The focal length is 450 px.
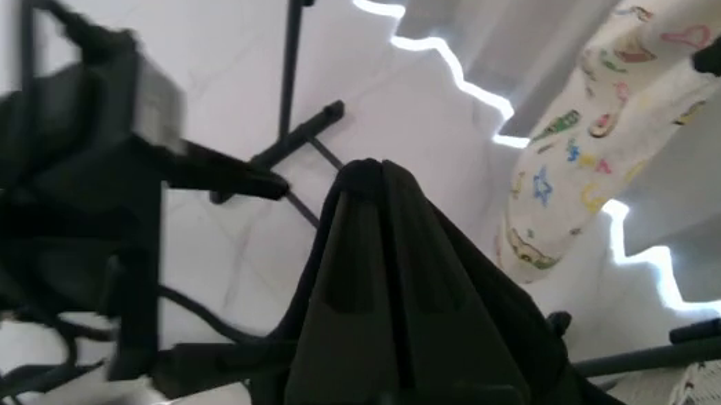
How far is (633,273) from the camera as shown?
45.50 inches

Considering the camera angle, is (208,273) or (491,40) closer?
(208,273)

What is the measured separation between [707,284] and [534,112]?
61.6 cm

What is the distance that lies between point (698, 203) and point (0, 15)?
1845mm

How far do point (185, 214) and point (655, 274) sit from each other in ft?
3.795

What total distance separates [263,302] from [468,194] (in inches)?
22.33

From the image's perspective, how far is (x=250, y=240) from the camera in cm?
98.2

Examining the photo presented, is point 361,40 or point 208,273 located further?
point 361,40

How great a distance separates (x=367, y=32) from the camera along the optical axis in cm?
132.0

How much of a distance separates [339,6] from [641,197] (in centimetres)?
100.5

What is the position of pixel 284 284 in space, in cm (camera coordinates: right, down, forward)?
(-16.3, 17.4, 96.0)

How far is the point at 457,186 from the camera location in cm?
115.5

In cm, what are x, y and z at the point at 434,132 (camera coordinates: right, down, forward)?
(19.8, -18.8, 121.2)

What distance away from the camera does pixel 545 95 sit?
122.2 centimetres

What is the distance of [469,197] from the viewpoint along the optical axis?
114.8cm

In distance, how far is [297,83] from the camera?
1189 millimetres

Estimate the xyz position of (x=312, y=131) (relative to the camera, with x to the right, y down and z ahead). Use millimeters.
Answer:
(-122, -179, 1118)

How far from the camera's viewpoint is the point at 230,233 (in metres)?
0.978

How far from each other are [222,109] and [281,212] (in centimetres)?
31.9

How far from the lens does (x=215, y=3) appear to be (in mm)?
1259
